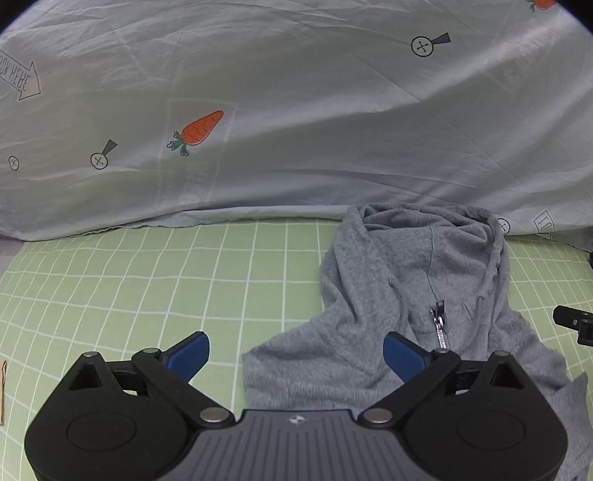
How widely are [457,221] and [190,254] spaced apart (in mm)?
345

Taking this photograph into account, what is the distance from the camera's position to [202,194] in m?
0.331

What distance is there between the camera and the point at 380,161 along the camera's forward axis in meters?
0.316

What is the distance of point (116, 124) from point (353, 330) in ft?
1.096

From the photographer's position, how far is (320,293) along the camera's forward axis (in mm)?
273

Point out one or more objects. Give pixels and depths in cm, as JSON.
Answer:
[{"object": "grey zip hoodie", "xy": [408, 296], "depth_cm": 25.0}]

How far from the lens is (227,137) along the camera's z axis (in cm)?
27.8

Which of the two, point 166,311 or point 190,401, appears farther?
point 166,311

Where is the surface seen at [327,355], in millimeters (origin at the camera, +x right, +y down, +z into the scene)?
(25, 68, 208)

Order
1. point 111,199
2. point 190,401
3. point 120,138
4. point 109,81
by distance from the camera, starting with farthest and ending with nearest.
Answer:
point 111,199 > point 120,138 > point 109,81 > point 190,401

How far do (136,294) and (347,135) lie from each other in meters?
0.296

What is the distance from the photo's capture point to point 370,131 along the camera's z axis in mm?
283

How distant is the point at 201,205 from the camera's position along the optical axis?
33.7cm

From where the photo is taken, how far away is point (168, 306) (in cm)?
25.6

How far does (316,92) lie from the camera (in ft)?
0.821

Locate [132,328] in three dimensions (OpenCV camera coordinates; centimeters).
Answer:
(-16.1, 5.9, 23.6)

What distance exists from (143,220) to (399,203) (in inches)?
13.71

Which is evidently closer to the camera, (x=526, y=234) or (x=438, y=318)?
(x=438, y=318)
